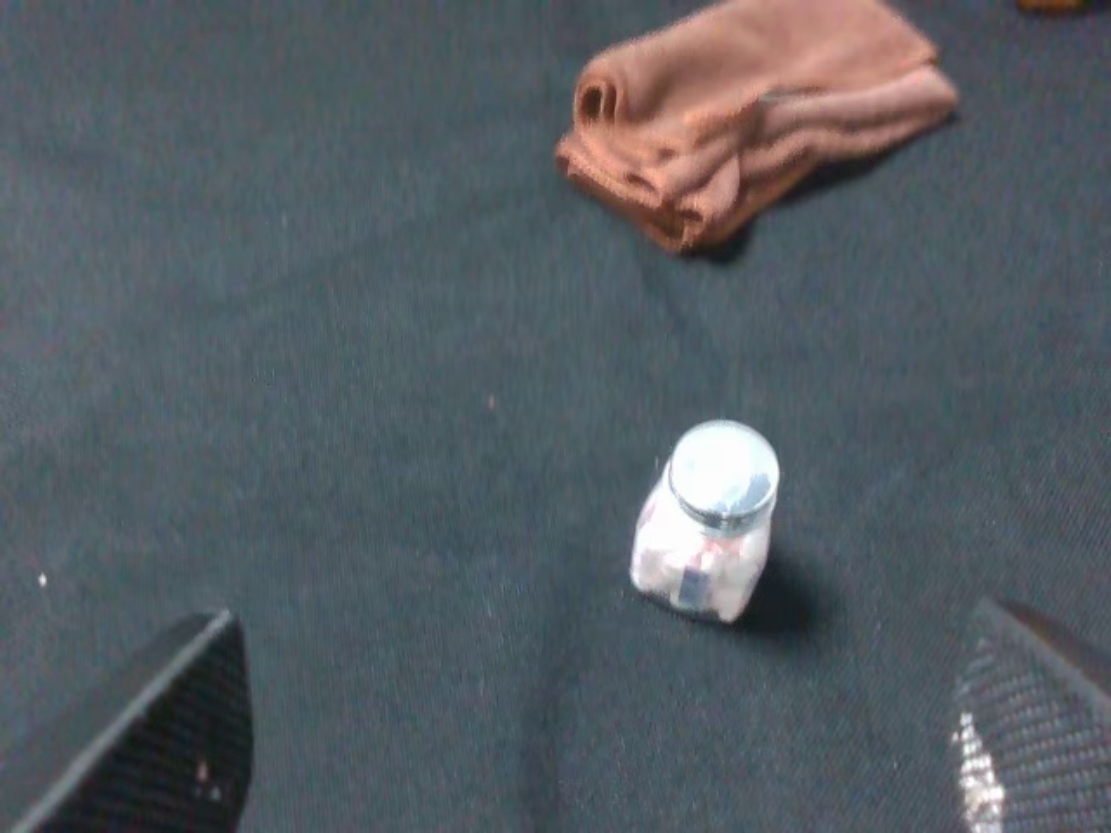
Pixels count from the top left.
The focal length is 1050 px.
Operator: Not the length, the width: how wide is the jar near (703, 521)?
Robot: Looks like 1.5 inches.
Operator: Work out how far the jar near (703, 521) is from the camera's viewpoint.
Robot: It's roughly 11.8 inches from the lens.
